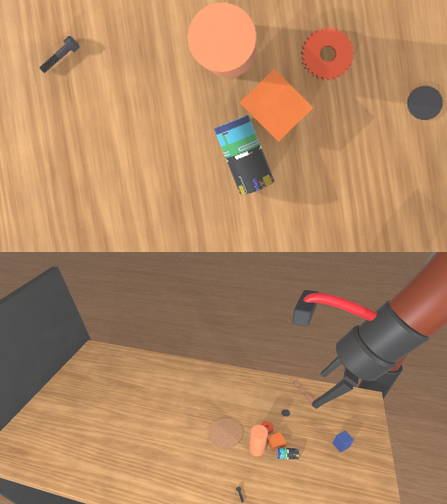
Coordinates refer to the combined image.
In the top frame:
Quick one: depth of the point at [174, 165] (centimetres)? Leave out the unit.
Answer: 39.1
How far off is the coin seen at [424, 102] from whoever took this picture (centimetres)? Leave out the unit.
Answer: 37.6
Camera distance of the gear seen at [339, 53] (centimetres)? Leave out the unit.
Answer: 37.2
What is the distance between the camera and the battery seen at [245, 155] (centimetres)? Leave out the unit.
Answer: 36.2
